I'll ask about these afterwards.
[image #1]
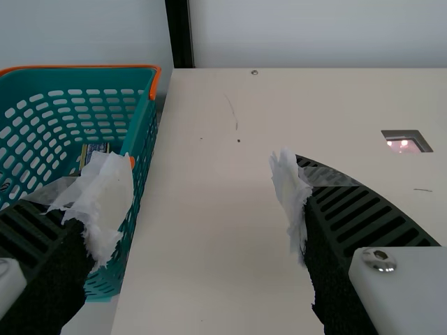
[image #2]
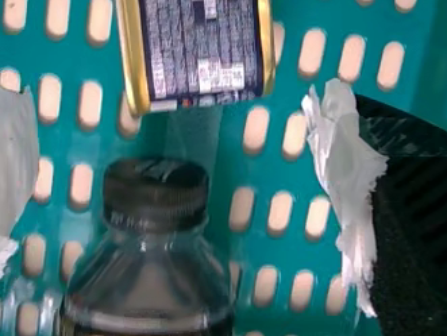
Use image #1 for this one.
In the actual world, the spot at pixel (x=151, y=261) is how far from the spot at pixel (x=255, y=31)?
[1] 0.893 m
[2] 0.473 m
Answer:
2
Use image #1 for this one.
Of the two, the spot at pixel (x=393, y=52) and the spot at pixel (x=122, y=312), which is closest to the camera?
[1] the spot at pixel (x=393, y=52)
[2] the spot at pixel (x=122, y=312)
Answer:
2
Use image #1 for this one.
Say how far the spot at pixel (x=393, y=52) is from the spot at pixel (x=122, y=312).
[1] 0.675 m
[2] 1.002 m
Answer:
1
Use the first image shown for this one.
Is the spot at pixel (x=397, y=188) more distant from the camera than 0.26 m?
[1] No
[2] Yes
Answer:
2
